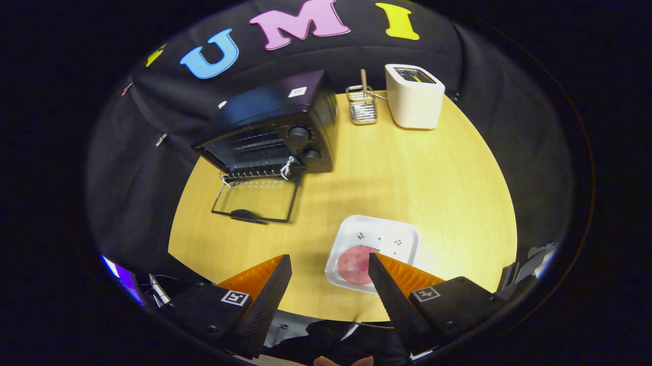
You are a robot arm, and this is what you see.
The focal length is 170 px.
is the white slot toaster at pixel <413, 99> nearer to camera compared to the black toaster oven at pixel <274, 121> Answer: no
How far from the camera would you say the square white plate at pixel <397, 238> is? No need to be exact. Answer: 11 inches
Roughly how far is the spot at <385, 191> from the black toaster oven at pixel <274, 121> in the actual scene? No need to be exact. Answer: 11 inches
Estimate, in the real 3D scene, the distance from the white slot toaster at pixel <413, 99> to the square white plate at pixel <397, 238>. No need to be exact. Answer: 14 inches
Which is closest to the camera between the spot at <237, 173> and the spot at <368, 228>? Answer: the spot at <368, 228>
